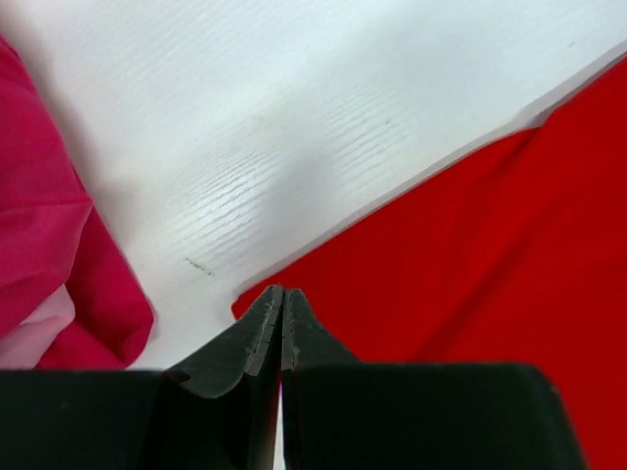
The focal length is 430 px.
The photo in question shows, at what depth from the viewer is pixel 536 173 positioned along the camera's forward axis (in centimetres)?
23.9

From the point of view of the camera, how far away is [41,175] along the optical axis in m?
0.189

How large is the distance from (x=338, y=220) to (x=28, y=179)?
0.151 m

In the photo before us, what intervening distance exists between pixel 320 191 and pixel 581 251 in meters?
0.152

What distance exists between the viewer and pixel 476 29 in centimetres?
22.8

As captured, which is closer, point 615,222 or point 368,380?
point 368,380

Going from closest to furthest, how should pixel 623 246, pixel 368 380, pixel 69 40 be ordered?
pixel 368 380 → pixel 69 40 → pixel 623 246

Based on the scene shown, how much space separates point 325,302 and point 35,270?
0.144 metres

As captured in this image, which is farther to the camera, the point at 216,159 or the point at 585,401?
the point at 585,401

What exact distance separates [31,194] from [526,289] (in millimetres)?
258

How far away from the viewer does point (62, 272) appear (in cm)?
17.8

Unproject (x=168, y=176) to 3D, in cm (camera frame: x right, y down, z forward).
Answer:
(-7.9, -3.2, 23.4)

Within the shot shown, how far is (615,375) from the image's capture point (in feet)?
0.847

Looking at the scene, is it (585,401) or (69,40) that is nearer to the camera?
(69,40)

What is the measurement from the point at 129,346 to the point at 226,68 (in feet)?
0.514

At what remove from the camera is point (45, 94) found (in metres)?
0.225

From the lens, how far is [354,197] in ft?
0.785

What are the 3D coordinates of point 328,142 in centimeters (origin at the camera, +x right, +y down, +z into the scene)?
(0.8, -5.0, 23.5)

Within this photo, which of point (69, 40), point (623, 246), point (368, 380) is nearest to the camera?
point (368, 380)

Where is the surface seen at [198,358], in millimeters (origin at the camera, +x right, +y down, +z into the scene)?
(-23, 25, 86)

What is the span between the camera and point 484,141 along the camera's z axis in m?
0.237

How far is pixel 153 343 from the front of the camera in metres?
0.248

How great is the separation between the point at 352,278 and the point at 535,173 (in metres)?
0.116
